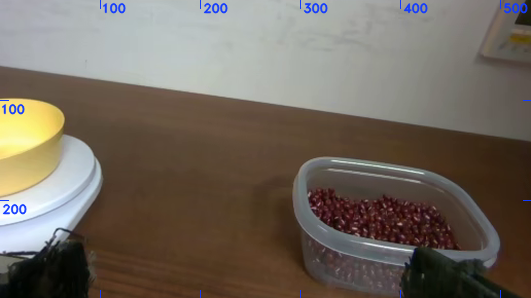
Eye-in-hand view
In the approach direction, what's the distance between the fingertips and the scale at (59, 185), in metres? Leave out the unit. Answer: 0.190
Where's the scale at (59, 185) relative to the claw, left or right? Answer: left
